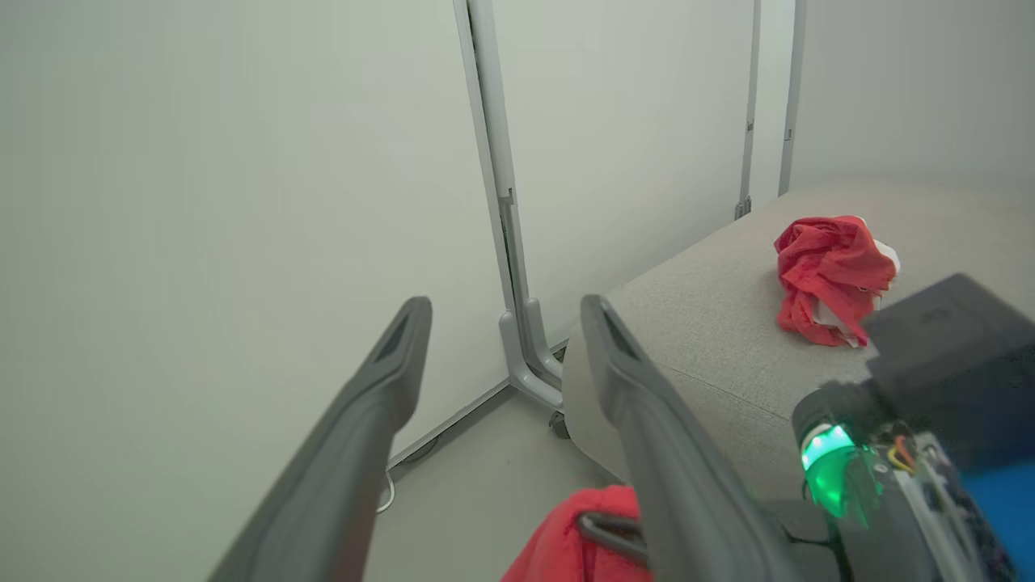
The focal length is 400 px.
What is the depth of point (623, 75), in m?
0.93
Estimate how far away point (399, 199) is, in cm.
65.6
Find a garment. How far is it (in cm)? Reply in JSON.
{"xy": [835, 269], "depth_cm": 41.1}
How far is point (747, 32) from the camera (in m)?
1.24
